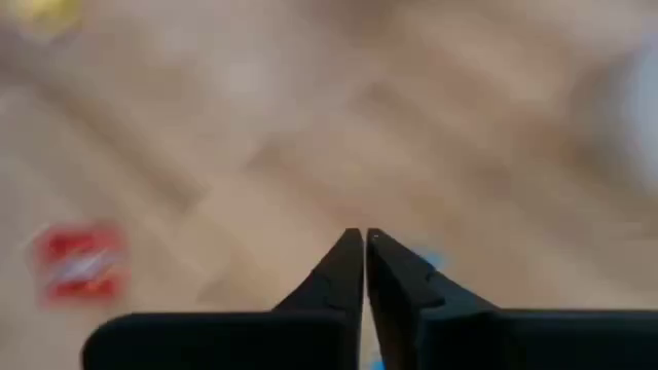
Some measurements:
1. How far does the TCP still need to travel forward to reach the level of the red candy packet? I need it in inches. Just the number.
6.7
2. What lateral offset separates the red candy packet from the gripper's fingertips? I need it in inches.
left 9.9
